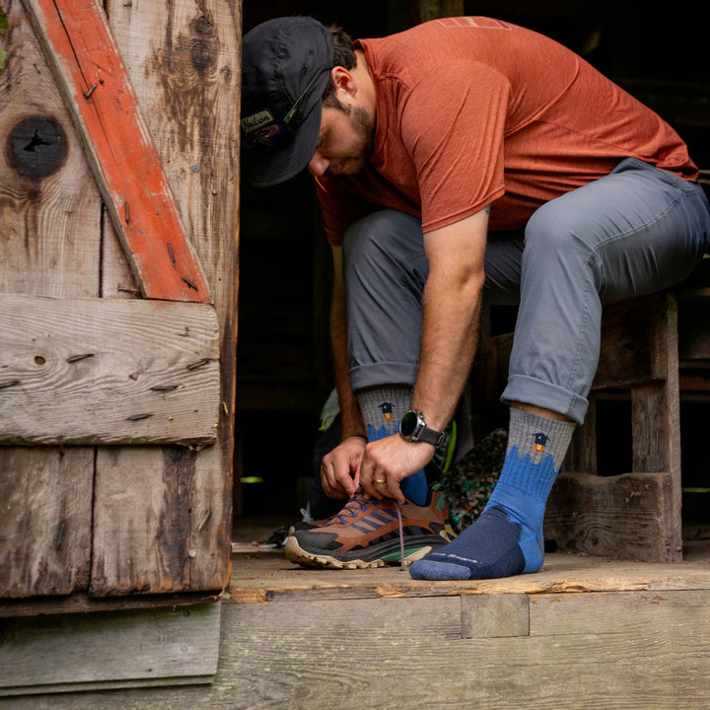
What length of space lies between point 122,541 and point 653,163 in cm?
163

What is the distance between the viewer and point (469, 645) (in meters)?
1.50

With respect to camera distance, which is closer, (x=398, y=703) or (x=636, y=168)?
(x=398, y=703)

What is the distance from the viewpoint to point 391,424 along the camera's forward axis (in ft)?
6.68

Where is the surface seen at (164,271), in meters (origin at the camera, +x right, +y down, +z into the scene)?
(-0.32, -0.14, 1.37)

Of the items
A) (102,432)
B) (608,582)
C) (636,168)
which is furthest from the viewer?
(636,168)

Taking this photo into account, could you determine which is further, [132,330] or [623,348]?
[623,348]

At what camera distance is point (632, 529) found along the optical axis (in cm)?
214

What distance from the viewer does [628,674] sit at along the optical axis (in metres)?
1.57

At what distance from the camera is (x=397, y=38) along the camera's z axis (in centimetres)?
204

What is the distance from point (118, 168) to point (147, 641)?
0.79 m

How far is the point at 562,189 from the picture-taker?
2094mm

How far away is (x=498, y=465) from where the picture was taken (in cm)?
269

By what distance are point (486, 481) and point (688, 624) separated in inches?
40.6

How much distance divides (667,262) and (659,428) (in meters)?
0.44

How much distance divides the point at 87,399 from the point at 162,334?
0.16 metres

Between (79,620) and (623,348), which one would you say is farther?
(623,348)

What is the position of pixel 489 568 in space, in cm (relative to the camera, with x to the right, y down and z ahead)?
(27, 43, 161)

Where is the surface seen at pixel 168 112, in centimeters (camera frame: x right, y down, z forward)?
(-32, -42, 140)

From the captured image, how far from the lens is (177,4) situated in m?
1.42

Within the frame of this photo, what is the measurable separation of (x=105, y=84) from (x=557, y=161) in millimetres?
1179

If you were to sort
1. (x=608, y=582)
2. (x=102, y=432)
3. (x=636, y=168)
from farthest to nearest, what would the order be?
(x=636, y=168)
(x=608, y=582)
(x=102, y=432)

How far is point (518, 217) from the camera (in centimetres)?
217
